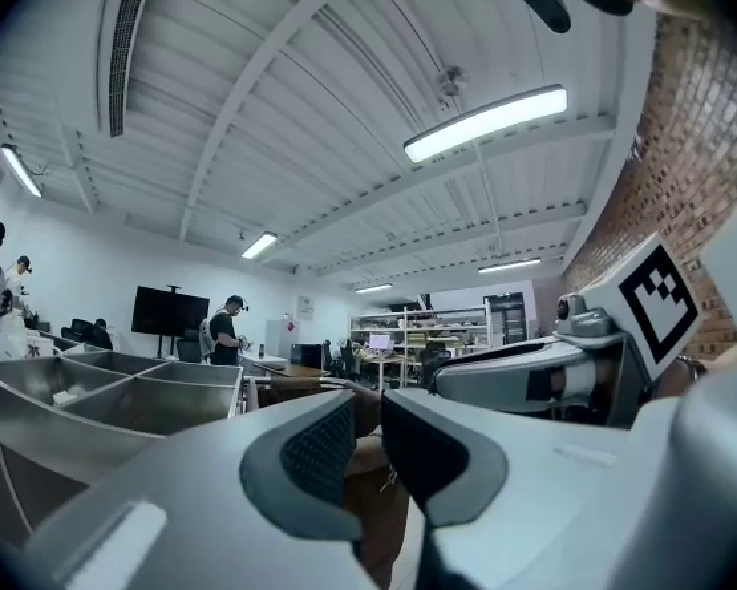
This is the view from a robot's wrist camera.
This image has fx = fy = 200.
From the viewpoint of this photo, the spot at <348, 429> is 9.0 centimeters away.
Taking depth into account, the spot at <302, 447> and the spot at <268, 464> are 1.9 centimeters apart.
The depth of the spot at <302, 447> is 6.1 centimeters.
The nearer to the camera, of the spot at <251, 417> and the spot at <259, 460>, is the spot at <259, 460>.
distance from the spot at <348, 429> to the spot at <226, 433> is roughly 5.8 centimeters
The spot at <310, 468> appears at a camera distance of 6.3 centimeters.
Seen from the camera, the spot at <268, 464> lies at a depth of 4.5 centimeters.
